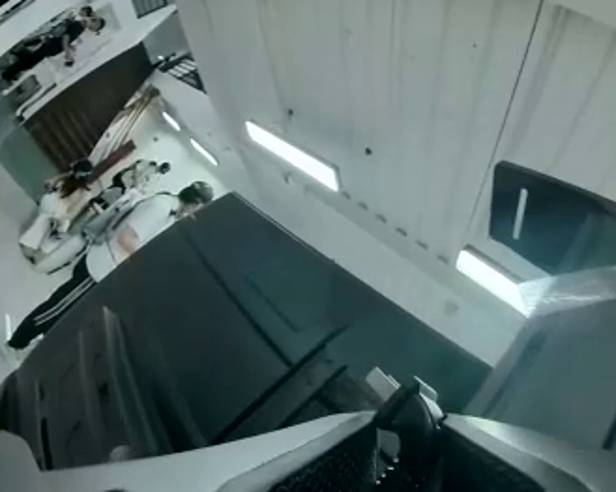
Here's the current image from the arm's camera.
larger camera distance the point at (489, 489) or the point at (334, 128)	the point at (334, 128)
more remote of the point at (184, 141) and the point at (274, 268)	the point at (184, 141)
the point at (472, 45) depth (from camera)	0.98 m
viewer distance to the point at (424, 75)	1.29 m
lens-to-point at (422, 298) distance	2.97 m
d(the point at (472, 45), the point at (184, 141))	5.56 m
3D distance between the point at (422, 298) and the point at (424, 75)	2.36 m
